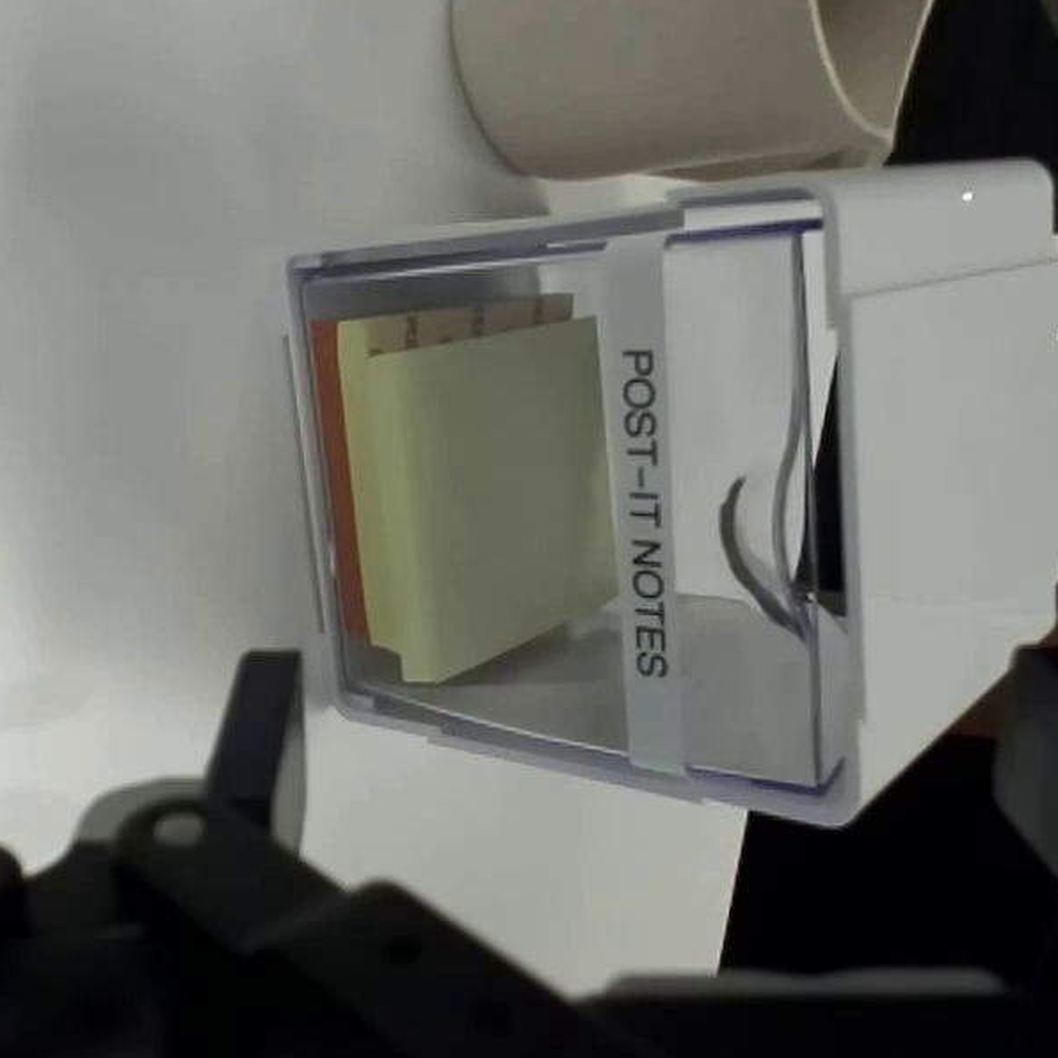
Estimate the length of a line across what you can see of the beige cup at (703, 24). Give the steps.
Physical span ≈ 12.1 cm
Opposite edges: (452, 24), (921, 24)
Span in the image = 921 - 452 = 469 px
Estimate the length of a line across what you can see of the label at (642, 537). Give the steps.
Physical span ≈ 10.2 cm
Opposite edges: (630, 239), (652, 769)
Span in the image = √((652 - 630)² + (769 - 239)²) = 530 px
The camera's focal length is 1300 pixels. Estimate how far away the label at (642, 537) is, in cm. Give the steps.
Depth = focal length × physical span / span in the image = 1300 × 10.2 / 530 = 25.0 cm
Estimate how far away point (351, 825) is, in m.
0.337
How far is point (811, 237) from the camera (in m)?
0.220
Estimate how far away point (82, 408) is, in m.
0.268
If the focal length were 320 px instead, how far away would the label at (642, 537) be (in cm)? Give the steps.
Depth = focal length × physical span / span in the image = 320 × 10.2 / 530 = 6.2 cm
